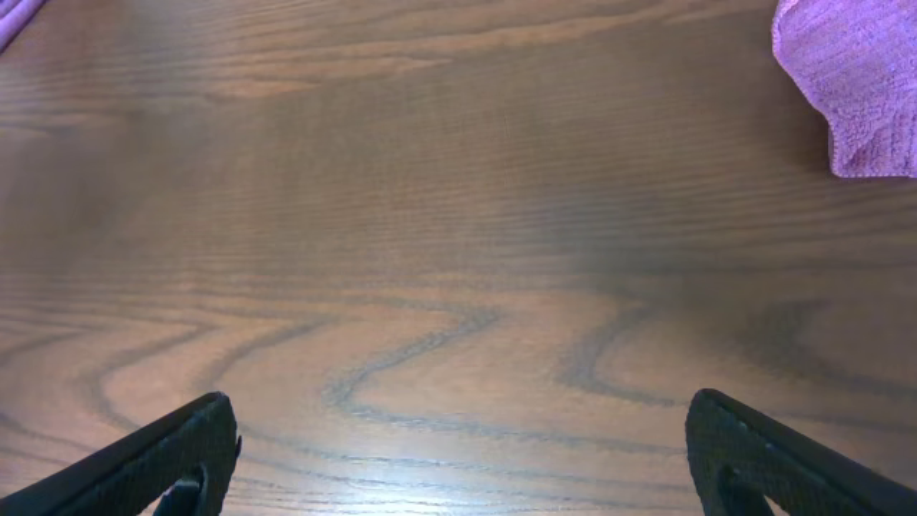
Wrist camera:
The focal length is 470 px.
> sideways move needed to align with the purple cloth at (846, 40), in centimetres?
Should be 20.6 cm to the right.
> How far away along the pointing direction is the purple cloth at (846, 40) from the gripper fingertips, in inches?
About 7.9 in.
